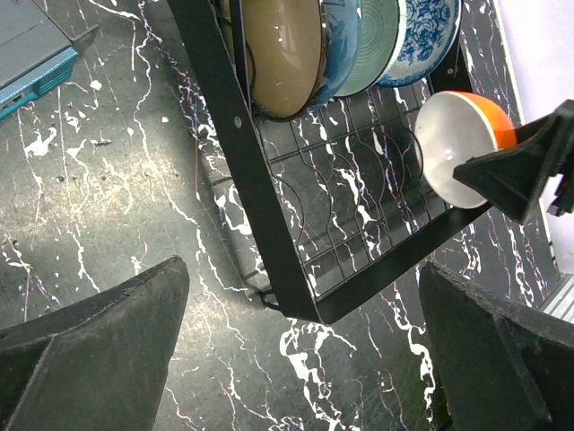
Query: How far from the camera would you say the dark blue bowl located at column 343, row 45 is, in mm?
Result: Approximately 247 millimetres
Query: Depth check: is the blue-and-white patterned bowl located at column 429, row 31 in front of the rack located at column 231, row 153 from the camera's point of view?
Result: No
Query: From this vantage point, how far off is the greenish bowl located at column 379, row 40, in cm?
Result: Approximately 32.0 centimetres
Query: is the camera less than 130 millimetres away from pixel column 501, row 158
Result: No
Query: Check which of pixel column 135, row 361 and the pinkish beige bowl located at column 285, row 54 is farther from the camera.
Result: The pinkish beige bowl located at column 285, row 54
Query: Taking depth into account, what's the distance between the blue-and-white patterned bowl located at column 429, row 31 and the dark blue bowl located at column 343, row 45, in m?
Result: Approximately 0.141 metres
